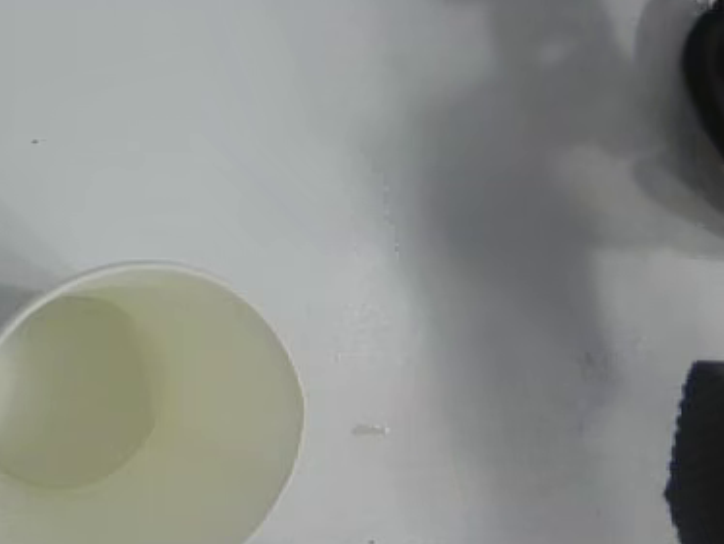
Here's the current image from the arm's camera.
The estimated depth of point (x=335, y=463) from the camera is 312 millimeters.
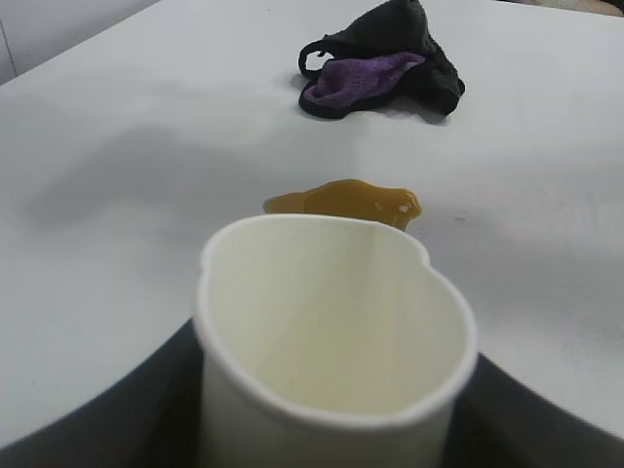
The estimated depth of point (x=608, y=60) from the camera is 457 millimeters.
